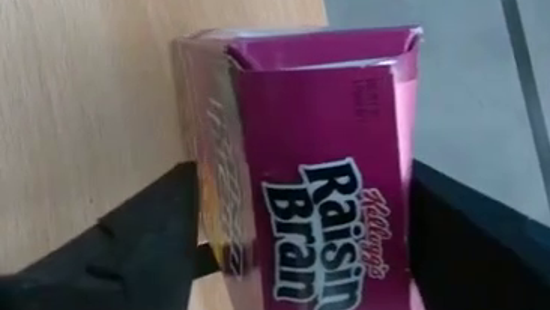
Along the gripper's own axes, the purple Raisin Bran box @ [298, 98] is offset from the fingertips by 0.00 m to the left, 0.03 m up and 0.02 m back.
